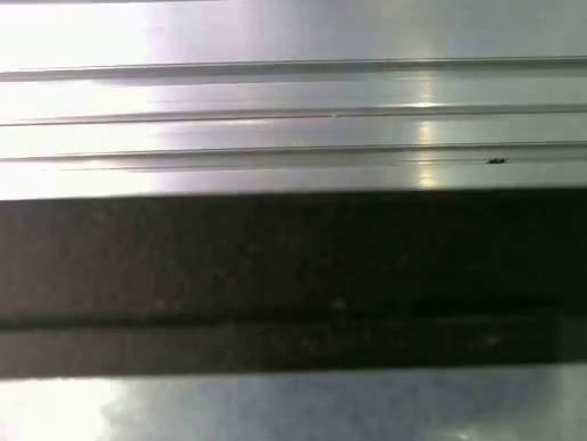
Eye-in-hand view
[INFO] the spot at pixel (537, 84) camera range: 8.5 inches
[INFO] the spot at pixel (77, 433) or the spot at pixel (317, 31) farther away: the spot at pixel (317, 31)
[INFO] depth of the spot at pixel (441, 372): 7.1 inches
